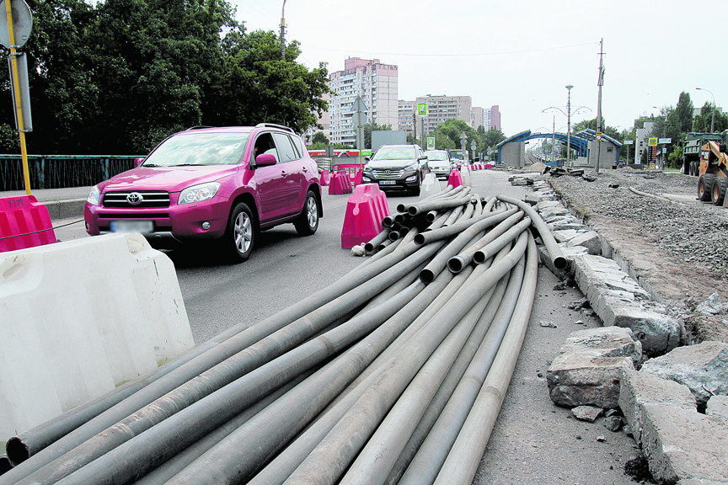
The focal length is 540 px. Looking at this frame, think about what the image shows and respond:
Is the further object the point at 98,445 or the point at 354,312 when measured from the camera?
the point at 354,312

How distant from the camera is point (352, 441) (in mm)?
2197

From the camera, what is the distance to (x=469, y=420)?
2684mm

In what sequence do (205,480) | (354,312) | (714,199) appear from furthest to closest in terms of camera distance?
(714,199) → (354,312) → (205,480)

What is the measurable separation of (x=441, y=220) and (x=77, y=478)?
577cm

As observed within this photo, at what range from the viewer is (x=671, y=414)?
8.10 feet

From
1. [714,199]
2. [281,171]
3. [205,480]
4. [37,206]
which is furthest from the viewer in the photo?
[714,199]

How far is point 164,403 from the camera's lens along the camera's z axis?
7.91 ft

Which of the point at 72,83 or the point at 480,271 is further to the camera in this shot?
the point at 72,83

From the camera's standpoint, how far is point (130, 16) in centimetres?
2700

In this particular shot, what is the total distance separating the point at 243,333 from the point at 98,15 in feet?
95.1

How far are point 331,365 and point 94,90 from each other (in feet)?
82.1

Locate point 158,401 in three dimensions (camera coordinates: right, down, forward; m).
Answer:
(-0.92, 0.71, 2.43)

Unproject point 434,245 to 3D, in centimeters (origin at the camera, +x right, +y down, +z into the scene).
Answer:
(75, 3, 577)

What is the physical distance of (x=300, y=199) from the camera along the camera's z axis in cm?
907

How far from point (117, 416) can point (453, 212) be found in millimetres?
5838

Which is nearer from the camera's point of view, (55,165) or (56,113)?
(55,165)

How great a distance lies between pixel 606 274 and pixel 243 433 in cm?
411

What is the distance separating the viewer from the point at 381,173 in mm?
17109

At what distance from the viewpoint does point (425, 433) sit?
8.48 ft

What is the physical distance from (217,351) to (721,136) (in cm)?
2551

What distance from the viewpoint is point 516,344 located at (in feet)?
12.1

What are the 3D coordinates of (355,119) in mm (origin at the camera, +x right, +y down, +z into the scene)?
(-288, -4434, 19484)
